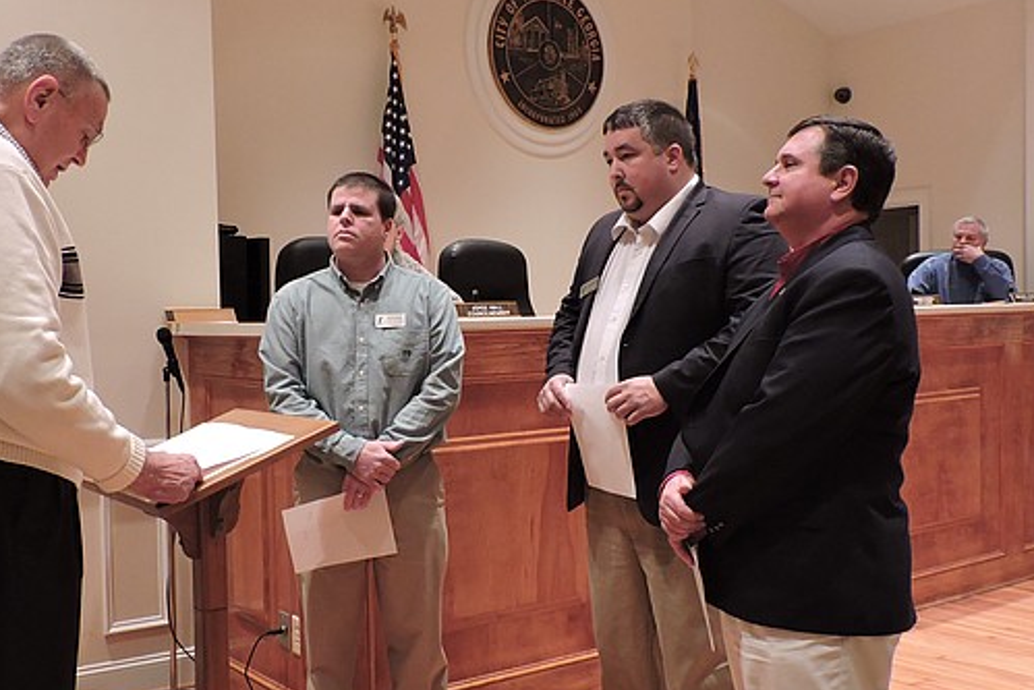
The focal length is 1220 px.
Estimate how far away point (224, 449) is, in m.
2.263
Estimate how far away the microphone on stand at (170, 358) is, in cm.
402.7
